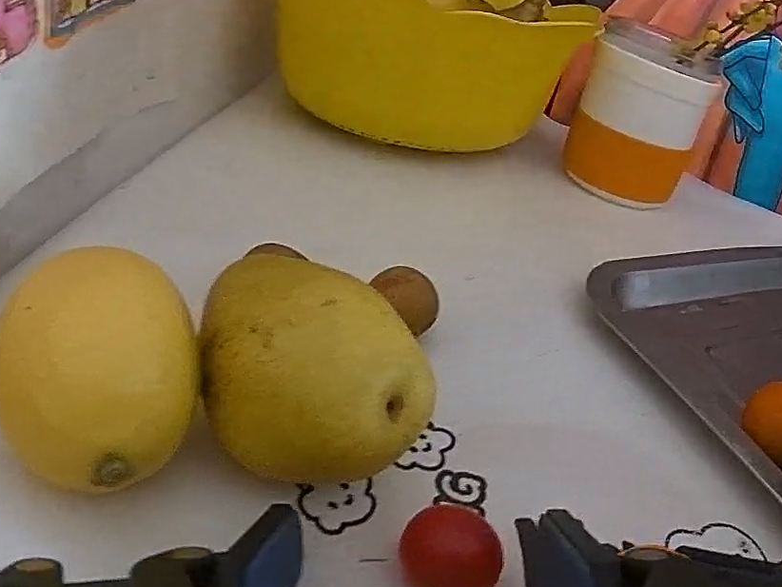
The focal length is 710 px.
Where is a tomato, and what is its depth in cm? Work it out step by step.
Position in the image: (450, 553)
Edges: (398, 554), (502, 554)
Apparent span = 502 - 398 = 104 px
Actual span ≈ 2.4 cm
Depth = focal length × actual span / apparent span = 710 × 2.4 / 104 = 16.4 cm
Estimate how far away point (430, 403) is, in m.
0.172
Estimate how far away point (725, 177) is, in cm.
75.1
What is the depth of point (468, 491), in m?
0.195
